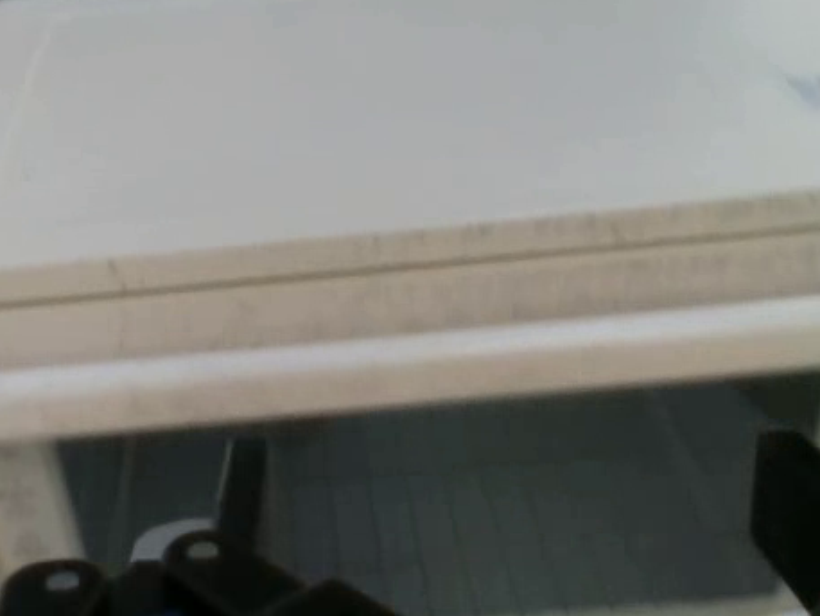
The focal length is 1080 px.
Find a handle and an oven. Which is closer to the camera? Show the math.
Handle: pixel (417, 365), depth ≈ 36.1 cm
Oven: pixel (417, 115), depth ≈ 46.7 cm
Comparison: 36.1 < 46.7
Closer: handle
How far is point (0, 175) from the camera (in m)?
0.452
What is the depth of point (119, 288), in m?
0.398
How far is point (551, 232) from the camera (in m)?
0.394
